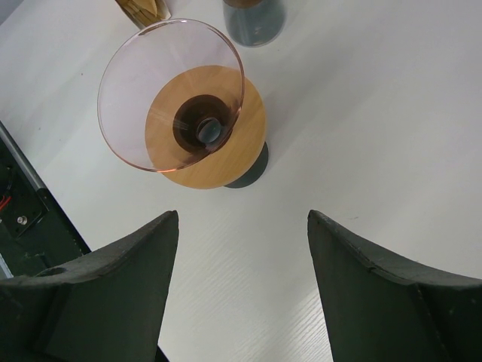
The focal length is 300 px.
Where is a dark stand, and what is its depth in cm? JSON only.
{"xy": [263, 162], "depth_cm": 39.3}
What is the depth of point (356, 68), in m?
0.396
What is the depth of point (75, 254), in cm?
44.7
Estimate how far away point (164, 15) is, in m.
0.466
